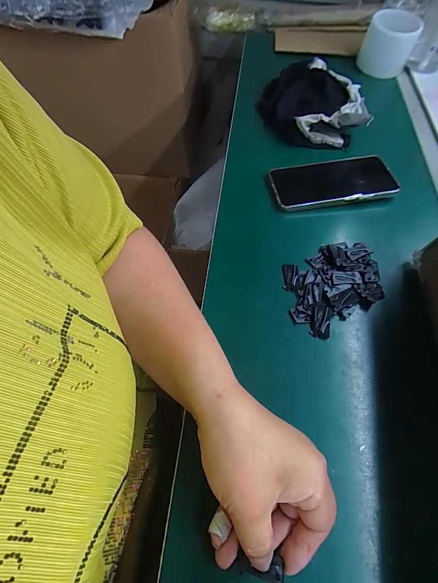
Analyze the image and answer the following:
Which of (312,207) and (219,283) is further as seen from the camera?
(312,207)

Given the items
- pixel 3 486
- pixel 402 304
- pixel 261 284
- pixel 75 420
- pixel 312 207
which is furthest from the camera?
pixel 402 304

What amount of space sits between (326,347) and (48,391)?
0.817 ft

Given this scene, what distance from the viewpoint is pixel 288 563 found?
208 millimetres

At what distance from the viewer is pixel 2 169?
0.152m

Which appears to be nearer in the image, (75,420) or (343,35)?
(75,420)

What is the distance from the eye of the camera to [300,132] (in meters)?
0.444

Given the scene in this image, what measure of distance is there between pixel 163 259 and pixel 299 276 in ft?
0.506

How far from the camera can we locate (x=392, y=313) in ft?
1.530

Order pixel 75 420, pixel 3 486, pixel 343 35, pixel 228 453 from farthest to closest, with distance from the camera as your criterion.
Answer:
pixel 343 35, pixel 228 453, pixel 75 420, pixel 3 486

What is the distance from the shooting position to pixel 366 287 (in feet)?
1.102

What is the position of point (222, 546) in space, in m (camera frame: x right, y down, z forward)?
(0.002, 0.181, 0.216)

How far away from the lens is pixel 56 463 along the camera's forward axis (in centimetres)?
15.2

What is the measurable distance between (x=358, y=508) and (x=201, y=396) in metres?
0.160

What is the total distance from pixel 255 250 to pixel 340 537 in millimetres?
276

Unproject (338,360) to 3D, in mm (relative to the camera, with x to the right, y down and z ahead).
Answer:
(118, 69, 301)

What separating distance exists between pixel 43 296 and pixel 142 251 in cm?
13.3

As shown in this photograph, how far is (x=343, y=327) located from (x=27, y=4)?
2.353 ft

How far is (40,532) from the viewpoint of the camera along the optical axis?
0.467 feet

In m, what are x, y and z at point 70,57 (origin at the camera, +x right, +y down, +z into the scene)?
(-0.308, -0.487, 0.631)

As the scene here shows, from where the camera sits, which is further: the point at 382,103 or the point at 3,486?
the point at 382,103

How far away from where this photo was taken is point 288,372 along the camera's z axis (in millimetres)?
293

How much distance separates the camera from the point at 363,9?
2.066 feet
